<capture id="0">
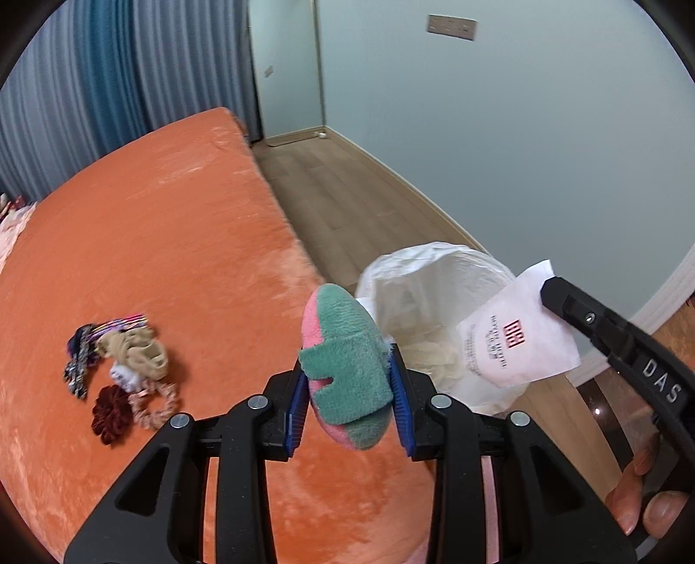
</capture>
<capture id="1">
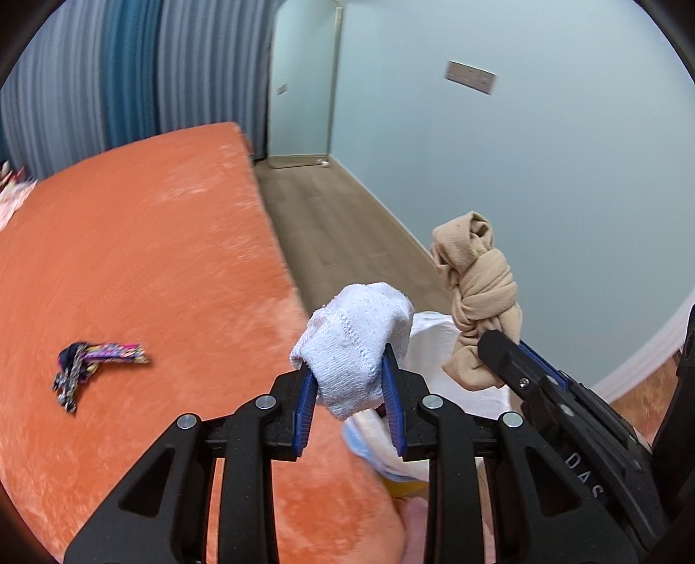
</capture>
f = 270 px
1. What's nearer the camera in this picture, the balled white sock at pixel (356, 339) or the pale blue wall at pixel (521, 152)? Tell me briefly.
The balled white sock is closer.
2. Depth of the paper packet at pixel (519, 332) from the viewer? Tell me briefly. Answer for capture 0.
Maybe 144 mm.
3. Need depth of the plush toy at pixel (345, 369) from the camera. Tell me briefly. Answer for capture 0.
91 mm.
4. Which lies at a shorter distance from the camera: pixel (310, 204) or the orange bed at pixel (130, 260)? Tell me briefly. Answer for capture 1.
The orange bed at pixel (130, 260), I think.
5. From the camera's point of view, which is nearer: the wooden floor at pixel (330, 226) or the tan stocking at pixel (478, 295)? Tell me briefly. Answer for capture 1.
The tan stocking, by the look of it.
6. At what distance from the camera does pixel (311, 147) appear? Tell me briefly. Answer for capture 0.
It's about 1782 mm away.
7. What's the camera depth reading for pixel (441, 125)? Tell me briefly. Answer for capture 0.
Depth: 970 mm.
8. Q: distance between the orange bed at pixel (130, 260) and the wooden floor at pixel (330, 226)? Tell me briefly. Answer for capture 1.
That's roughly 1107 mm.
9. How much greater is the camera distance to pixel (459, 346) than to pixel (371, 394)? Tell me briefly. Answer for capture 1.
It's 34 mm farther away.
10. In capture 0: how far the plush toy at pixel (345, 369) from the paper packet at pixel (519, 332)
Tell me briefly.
Somewhere around 122 mm.
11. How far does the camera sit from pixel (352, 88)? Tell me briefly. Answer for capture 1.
Looks like 1487 mm.
